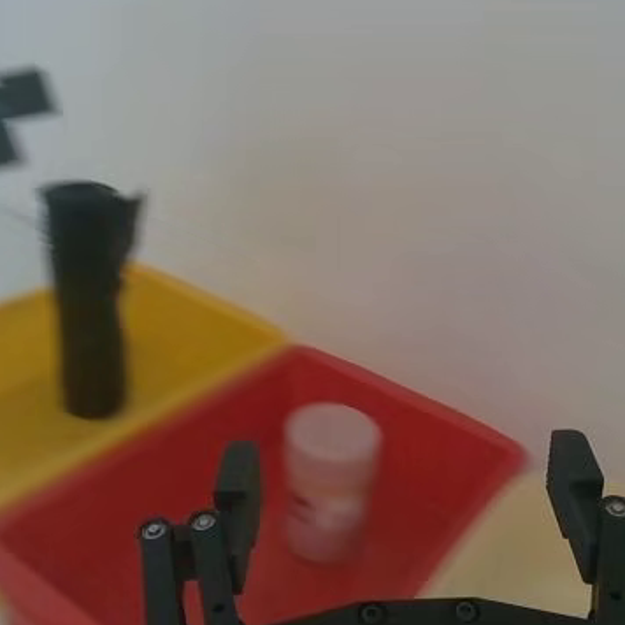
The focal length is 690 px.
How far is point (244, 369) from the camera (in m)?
0.419
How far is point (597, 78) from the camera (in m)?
0.363
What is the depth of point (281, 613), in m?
0.346
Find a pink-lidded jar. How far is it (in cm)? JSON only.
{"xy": [330, 450], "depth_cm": 34.9}
